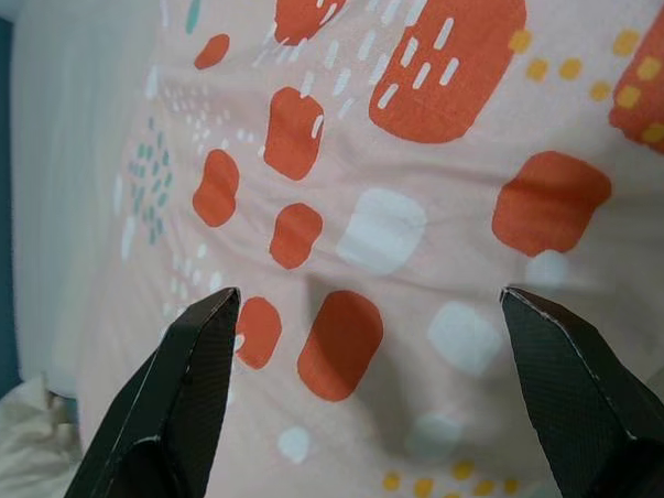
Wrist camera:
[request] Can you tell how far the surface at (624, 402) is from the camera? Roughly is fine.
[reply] About 0.07 m from the camera.
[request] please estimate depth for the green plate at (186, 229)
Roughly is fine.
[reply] I can't tell, because I don't see any green plate.
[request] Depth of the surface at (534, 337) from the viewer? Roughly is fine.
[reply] Roughly 0.10 m from the viewpoint.
